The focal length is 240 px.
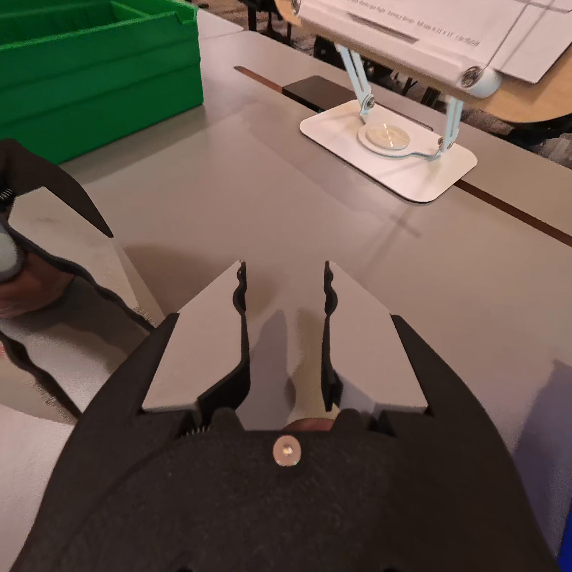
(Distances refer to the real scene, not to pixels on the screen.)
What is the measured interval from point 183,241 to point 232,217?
0.058m

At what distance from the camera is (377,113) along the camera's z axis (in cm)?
39.0

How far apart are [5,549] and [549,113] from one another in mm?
421

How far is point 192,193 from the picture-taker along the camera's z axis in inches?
10.82

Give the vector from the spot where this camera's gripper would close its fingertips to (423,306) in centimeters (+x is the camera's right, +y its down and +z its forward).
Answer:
(12.6, 3.3, 6.5)

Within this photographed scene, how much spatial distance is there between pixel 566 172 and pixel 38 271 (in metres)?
0.613

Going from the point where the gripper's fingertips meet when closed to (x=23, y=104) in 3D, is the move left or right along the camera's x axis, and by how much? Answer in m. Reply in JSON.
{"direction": "left", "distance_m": 0.252}

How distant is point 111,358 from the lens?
17.8cm

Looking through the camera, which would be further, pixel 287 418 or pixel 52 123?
pixel 52 123

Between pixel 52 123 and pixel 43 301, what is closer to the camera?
pixel 43 301

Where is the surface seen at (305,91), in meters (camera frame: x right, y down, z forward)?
(0.035, -0.348, 0.429)

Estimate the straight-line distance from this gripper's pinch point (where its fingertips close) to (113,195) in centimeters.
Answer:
23.7

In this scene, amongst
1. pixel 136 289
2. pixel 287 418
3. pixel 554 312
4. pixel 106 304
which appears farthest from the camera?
pixel 554 312

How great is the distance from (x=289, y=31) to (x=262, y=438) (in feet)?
8.435

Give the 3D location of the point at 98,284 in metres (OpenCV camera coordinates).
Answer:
(-0.094, -0.001, 0.120)

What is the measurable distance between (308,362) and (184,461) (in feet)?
0.475

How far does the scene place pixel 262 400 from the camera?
0.557 feet

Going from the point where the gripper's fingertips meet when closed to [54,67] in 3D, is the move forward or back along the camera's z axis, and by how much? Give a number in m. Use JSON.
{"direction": "forward", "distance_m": 0.078}

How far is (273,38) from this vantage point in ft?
7.620

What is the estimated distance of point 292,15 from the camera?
0.861ft

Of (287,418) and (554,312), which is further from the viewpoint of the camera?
(554,312)

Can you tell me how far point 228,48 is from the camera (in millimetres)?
512

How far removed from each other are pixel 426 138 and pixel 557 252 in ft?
0.733

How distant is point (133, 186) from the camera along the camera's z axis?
275mm

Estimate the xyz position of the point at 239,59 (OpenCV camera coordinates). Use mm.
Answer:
(-95, -461, 487)

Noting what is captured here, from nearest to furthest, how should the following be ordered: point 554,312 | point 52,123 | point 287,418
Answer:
point 287,418
point 554,312
point 52,123

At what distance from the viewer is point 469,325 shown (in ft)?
0.692
